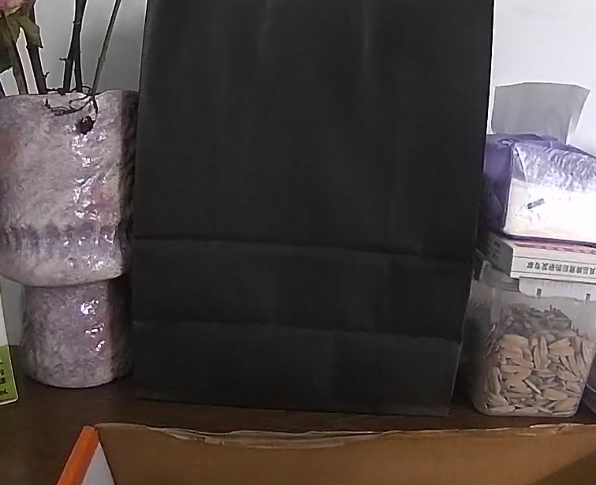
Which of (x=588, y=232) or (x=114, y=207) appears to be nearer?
(x=588, y=232)

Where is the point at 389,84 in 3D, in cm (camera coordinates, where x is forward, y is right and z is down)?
(40.8, 6.5, -11.4)

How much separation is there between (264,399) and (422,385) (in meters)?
0.12

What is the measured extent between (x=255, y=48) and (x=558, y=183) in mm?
235

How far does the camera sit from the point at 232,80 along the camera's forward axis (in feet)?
1.36

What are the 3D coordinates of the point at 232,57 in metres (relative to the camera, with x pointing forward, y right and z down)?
(0.414, -0.047, -0.136)

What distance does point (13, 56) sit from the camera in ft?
1.26

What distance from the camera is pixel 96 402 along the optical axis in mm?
436

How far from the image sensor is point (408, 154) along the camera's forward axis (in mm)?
413

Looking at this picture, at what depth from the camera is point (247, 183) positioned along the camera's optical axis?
0.43m

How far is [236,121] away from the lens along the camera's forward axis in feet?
1.38

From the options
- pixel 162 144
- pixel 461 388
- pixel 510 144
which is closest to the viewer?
pixel 510 144

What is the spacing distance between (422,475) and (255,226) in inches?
8.60

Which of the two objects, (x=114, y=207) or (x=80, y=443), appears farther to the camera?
(x=114, y=207)

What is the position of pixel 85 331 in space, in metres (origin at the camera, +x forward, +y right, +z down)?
(0.452, -0.172, 0.068)

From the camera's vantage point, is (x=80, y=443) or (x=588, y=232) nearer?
(x=80, y=443)

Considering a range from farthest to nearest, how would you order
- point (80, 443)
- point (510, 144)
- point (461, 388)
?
point (461, 388)
point (510, 144)
point (80, 443)

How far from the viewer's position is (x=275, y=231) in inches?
16.95

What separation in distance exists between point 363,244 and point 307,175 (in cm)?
6.4

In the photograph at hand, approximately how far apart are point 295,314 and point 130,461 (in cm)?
19.5

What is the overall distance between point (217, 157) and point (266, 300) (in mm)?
112

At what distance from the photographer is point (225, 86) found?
41.6 cm

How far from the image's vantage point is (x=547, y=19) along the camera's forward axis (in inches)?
19.44
